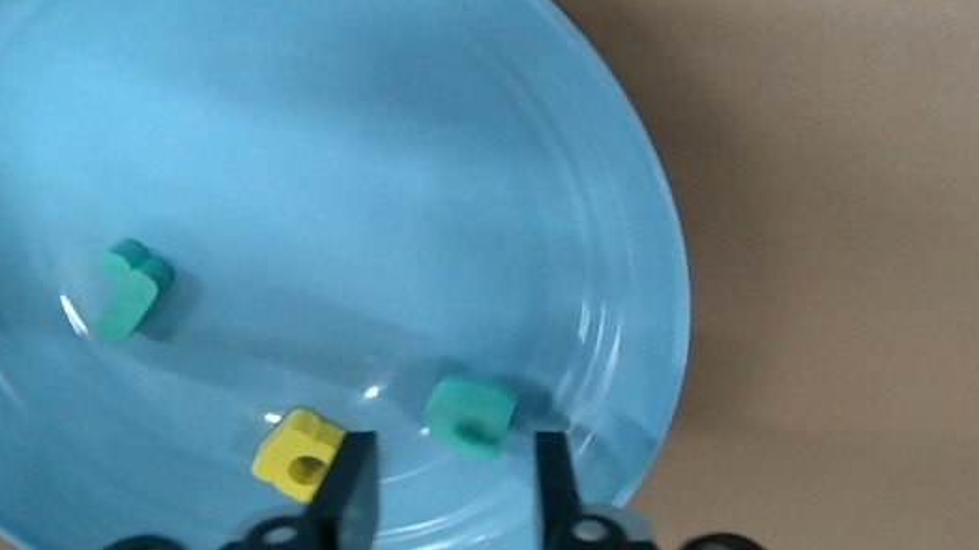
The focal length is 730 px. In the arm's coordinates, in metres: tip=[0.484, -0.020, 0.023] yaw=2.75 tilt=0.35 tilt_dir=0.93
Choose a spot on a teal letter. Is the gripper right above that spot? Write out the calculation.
Teal letter: at (468, 412)
Spot straight below the gripper: (464, 412)
Offset right in the image ≈ 0.001 m
Offset up in the image ≈ 0.000 m
Image right, in the arm's axes = (cos(yaw), sin(yaw)) = (cos(2.75), sin(2.75)) = (-0.924, 0.382)
Image up, in the arm's axes = (-sin(yaw), cos(yaw)) = (-0.382, -0.924)
Move = offset right × image right + offset up × image up = 0.001 × (-0.924, 0.382) + 0.000 × (-0.382, -0.924) = (-0.001, 0.000) m
Goal = tip + move = (0.484, -0.020) + (-0.001, 0.000) = (0.483, -0.020) m
Distance to move = √((-0.001)² + 0.000²) = 0.001 m
Lined up (within 0.02 m)? 0.001 < 0.02, so yes
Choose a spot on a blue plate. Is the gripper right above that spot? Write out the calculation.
Blue plate: at (511, 79)
Spot straight below the gripper: (464, 412)
Offset right in the image ≈ 0.013 m
Offset up in the image ≈ 0.084 m
Image right, in the arm's axes = (cos(yaw), sin(yaw)) = (cos(2.75), sin(2.75)) = (-0.924, 0.382)
Image up, in the arm's axes = (-sin(yaw), cos(yaw)) = (-0.382, -0.924)
Move = offset right × image right + offset up × image up = 0.013 × (-0.924, 0.382) + 0.084 × (-0.382, -0.924) = (-0.044, -0.073) m
Goal = tip + move = (0.484, -0.020) + (-0.044, -0.073) = (0.440, -0.093) m
Distance to move = √((-0.044)² + (-0.073)²) = 0.085 m
Lined up (within 0.02 m)? 0.085 ≥ 0.02, so no
